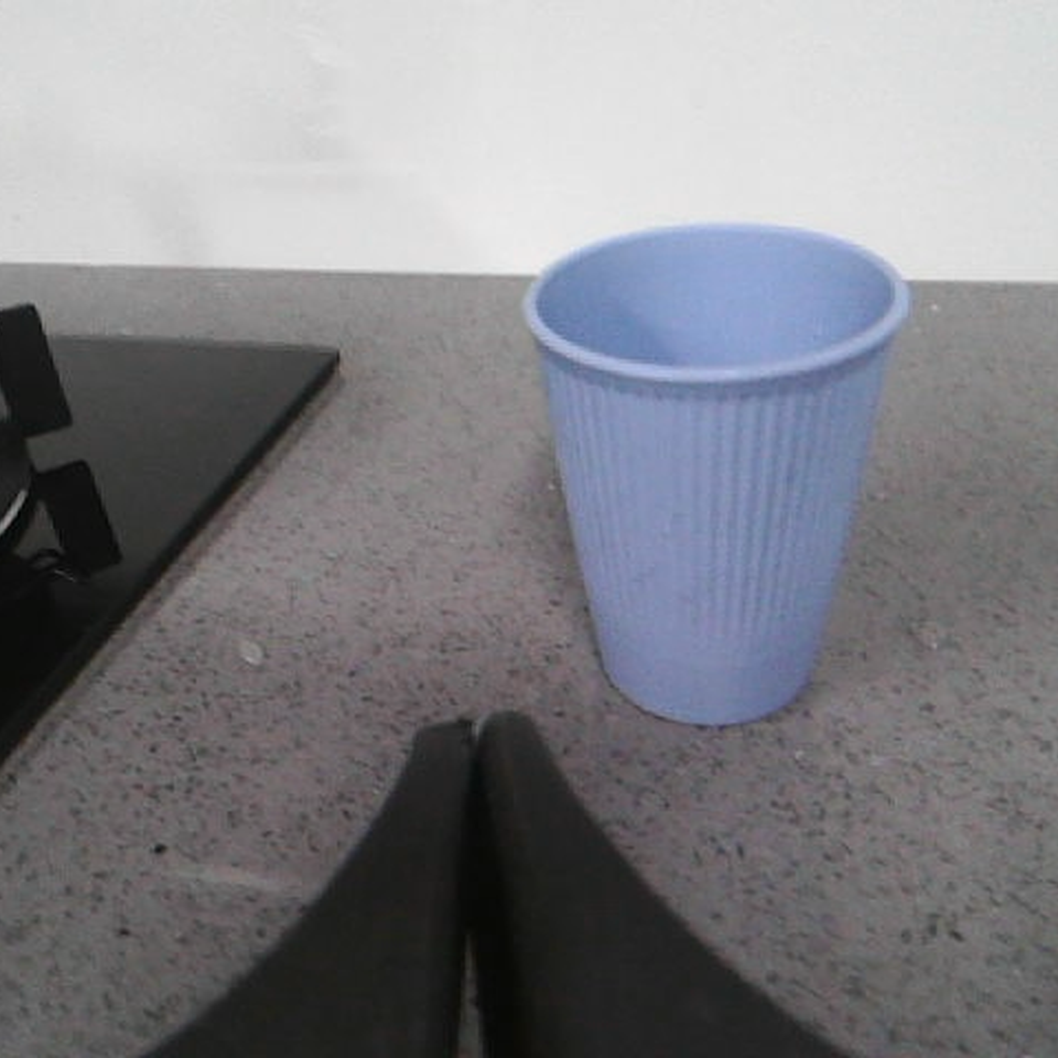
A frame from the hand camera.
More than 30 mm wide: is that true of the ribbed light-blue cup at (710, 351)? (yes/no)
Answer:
Yes.
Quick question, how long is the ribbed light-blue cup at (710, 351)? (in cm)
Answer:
The longest visible dimension of the ribbed light-blue cup at (710, 351) is 11.9 cm.
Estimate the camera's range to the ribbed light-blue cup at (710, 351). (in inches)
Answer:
The ribbed light-blue cup at (710, 351) sits 11.0 in from the camera.
